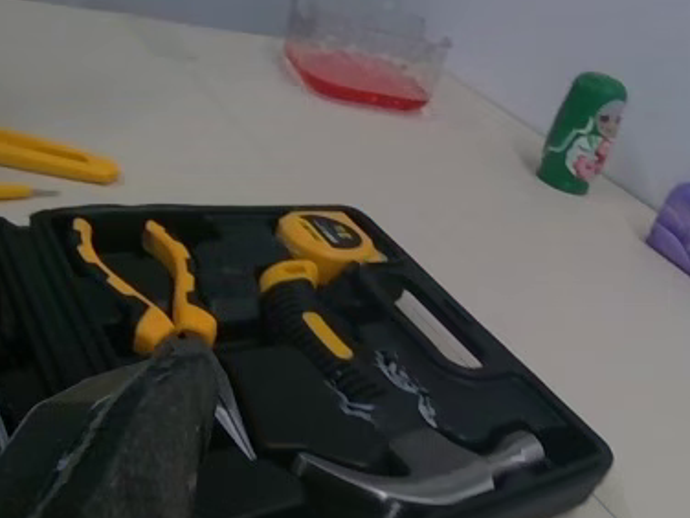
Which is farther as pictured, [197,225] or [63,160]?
[63,160]

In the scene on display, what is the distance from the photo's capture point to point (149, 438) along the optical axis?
77 mm

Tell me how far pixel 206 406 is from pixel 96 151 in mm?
425

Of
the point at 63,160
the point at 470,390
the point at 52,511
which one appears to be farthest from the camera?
the point at 63,160

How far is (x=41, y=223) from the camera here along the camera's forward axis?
348 millimetres

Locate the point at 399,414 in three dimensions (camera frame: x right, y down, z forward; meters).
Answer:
(0.022, 0.064, 0.296)

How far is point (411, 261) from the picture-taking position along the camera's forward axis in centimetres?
41.0

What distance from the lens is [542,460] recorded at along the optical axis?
0.972 feet

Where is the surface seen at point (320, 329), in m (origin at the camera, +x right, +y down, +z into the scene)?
(-0.011, 0.032, 0.329)

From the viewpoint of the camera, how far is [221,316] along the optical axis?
1.086 ft

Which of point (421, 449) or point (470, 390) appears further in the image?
point (470, 390)

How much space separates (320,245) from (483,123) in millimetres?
468

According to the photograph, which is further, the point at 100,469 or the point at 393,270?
the point at 393,270

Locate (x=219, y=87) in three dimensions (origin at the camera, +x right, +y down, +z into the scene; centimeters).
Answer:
(-11.3, -15.5, 67.7)

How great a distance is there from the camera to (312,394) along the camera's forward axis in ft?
0.96

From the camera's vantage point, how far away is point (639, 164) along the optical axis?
72.7cm

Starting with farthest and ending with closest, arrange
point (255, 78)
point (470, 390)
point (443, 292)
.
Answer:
point (255, 78), point (443, 292), point (470, 390)

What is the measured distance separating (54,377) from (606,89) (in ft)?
1.84

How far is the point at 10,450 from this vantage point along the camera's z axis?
0.225 ft

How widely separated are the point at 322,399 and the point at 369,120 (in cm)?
46.3

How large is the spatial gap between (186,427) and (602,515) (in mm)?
270

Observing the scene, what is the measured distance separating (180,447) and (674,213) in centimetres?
60.7

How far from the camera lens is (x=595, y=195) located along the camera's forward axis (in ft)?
2.31
